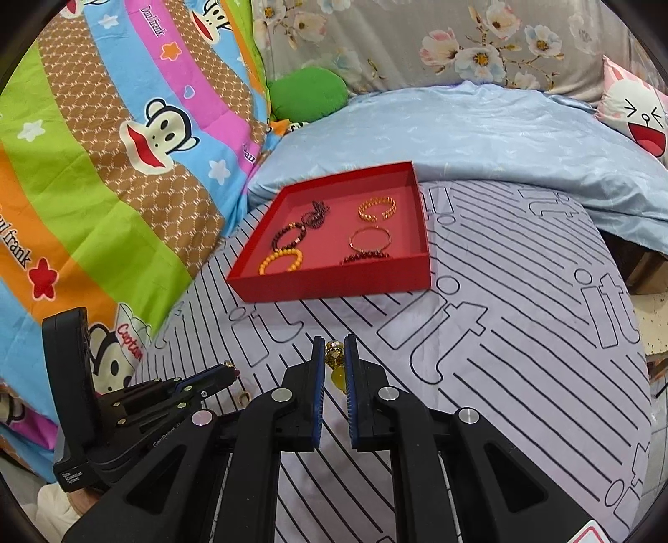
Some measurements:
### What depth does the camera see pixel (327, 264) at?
338 mm

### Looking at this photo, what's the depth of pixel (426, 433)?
60 mm

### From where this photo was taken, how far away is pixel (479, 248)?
273 mm

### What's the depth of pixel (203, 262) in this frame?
460 mm

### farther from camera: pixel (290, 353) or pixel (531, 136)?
Pixel (531, 136)

